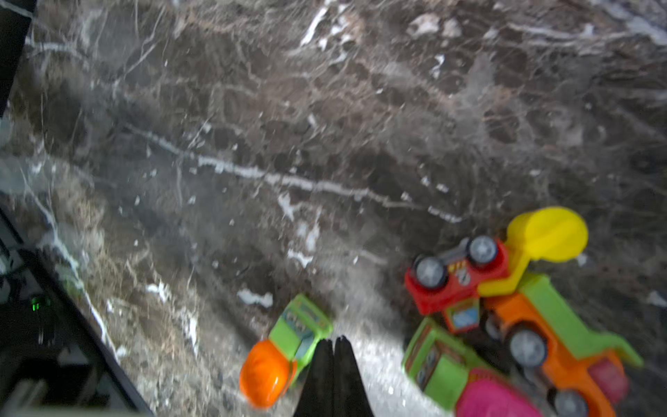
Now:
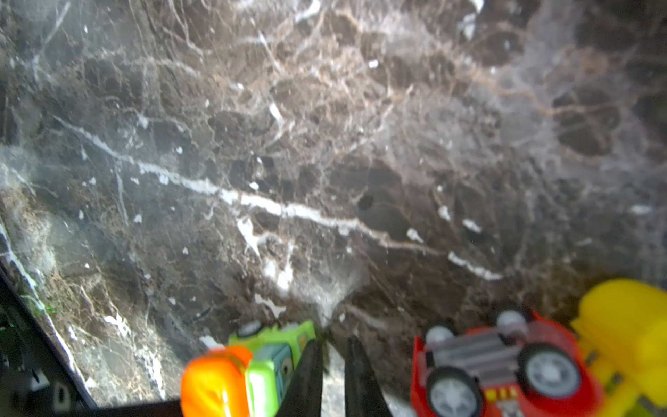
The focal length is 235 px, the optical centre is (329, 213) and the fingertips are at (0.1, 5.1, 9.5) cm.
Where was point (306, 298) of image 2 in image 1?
[329, 249]
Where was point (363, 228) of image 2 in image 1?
[371, 195]
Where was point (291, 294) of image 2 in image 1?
[317, 247]
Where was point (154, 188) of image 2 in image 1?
[210, 176]
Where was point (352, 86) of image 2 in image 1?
[365, 104]
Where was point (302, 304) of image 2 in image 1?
[325, 254]
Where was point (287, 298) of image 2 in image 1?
[313, 251]
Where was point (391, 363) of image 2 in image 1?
[390, 290]
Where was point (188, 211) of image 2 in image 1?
[237, 192]
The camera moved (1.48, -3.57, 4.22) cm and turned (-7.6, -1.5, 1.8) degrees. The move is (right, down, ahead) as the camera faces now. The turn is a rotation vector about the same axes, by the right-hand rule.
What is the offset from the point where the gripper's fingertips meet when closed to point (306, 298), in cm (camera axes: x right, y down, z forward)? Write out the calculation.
In image 1: (329, 249)
Lens distortion: small
Without the rotation = (329, 249) rotated by (7.6, 1.5, -1.8) degrees = (336, 217)
Parallax in y = 217 - 298 = -81 px
Pixels from centre = 217 - 213 = 4 px
Depth = (focal length * move down - pixels from centre * move ahead) / parallax = (235 * (-3.57) - 4 * 4.22) / (-81) = (-838.95 - 16.88) / (-81) = -855.83 / (-81) = 10.6 cm
Right of the camera ~ -1.0 cm
Down from the camera ~ 3.6 cm
Offset = (right, down, depth) - fingertips = (-1.0, 3.6, 10.6) - (0.1, 5.1, 9.5) = (-1.1, -1.5, 1.1) cm
Between the fingers? no
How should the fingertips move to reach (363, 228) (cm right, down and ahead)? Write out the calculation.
In image 1: (371, 195)
Lens distortion: small
Without the rotation = (371, 195) rotated by (7.6, 1.5, -1.8) degrees = (377, 162)
Parallax in y = 162 - 228 = -66 px
Pixels from centre = 162 - 213 = -51 px
Depth = (focal length * move down - pixels from centre * move ahead) / parallax = (235 * (-3.57) - (-51) * 4.22) / (-66) = (-838.95 - (-215.22)) / (-66) = -623.73 / (-66) = 9.5 cm
Right of the camera = (x - centre x) * depth / focal length = (363 - 329) * 9.5 / 235 = 1.4 cm
Down from the camera = (y - centre y) * depth / focal length = (228 - 213) * 9.5 / 235 = 0.6 cm
Offset = (right, down, depth) - fingertips = (1.4, 0.6, 9.5) - (0.1, 5.1, 9.5) = (1.3, -4.5, 0.0) cm
Between the fingers? no
